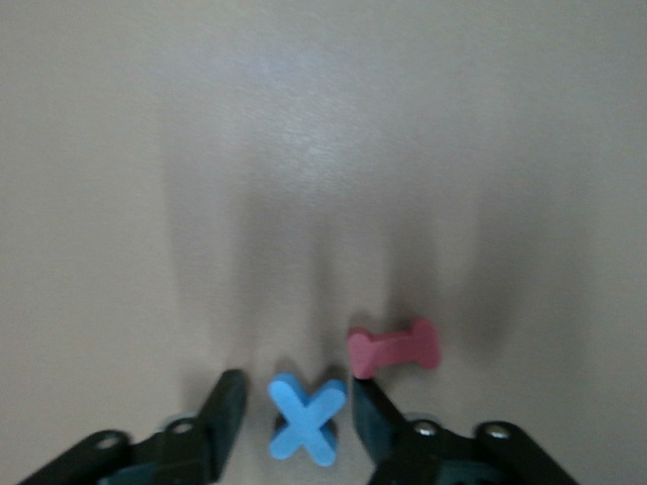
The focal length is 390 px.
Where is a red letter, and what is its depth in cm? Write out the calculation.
Location: (394, 348)
Edges: (348, 355), (439, 342)
Apparent size = sqrt((439 - 348)^2 + (355 - 342)^2) = 92 px
Actual size ≈ 3.3 cm
Depth = focal length * actual size / apparent size = 390 * 3.3 / 92 = 14.0 cm
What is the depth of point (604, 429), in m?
0.144
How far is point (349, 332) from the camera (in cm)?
14.6
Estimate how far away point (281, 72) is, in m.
0.140
